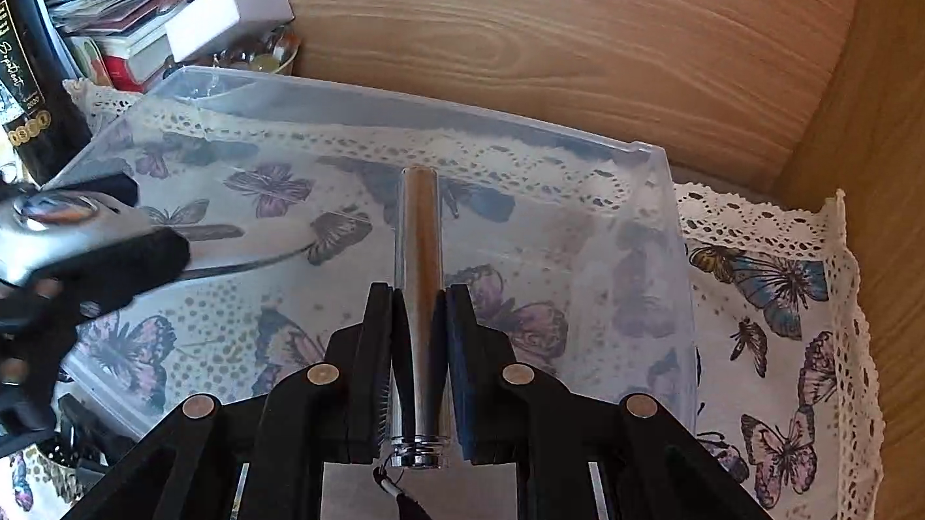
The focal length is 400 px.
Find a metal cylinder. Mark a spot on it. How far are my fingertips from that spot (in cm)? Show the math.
Where the fingertips would meet: at (419, 311), depth ≈ 12.9 cm
Metal cylinder: at (419, 417), depth ≈ 9.3 cm
Forward = object depth − fingertip depth = 9.3 − 12.9 = -3.6 cm
Right of the fingertips ≈ 0.0 cm
Down from the fingertips ≈ 1.9 cm
Total distance = √(forward² + right² + down²) = √((-3.6)² + 0.0² + 1.9²) = 4.1 cm
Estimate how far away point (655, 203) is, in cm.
13.5
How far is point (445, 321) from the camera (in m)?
0.109
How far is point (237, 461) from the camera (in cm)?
6.2
